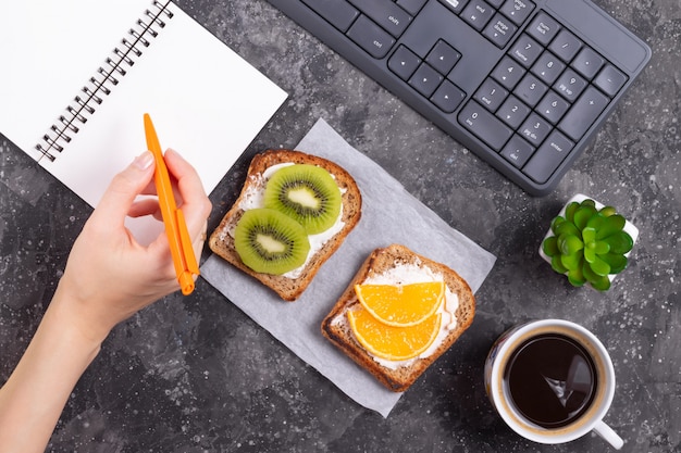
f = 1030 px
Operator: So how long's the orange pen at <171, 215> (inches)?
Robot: 4.4 in
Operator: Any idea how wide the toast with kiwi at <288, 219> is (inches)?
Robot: 3.8 in
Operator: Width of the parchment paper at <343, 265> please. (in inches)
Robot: 5.4 in
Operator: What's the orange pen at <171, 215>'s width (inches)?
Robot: 0.4 in
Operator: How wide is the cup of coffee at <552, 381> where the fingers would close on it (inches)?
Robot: 3.3 in
